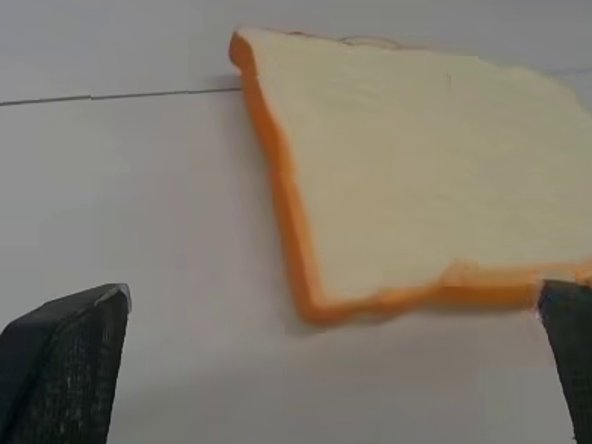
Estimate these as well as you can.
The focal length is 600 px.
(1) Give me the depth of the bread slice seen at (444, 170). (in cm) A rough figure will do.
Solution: Looks like 22 cm.
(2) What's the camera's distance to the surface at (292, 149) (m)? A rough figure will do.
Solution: The depth is 0.20 m.
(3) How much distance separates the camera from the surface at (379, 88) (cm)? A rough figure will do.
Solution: It's 24 cm away.
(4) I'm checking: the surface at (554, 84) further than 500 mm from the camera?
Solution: No
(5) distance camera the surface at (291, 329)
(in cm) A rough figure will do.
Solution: Depth: 17 cm.
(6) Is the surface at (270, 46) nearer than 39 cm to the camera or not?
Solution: Yes
